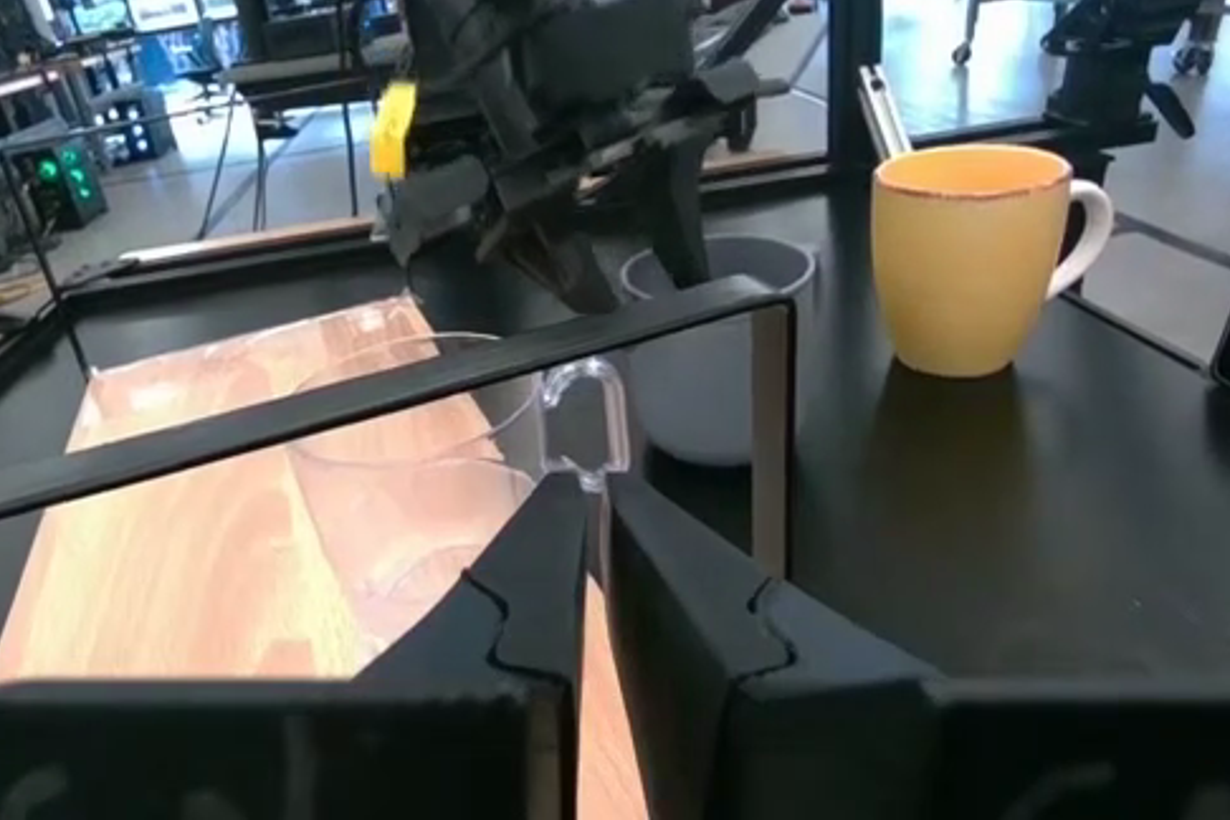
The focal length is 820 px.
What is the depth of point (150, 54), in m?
4.684
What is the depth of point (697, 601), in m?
0.070
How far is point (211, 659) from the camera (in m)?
0.249
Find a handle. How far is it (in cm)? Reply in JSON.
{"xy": [1087, 196], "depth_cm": 41.4}
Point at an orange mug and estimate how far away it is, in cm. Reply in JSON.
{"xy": [970, 201], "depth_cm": 37.3}
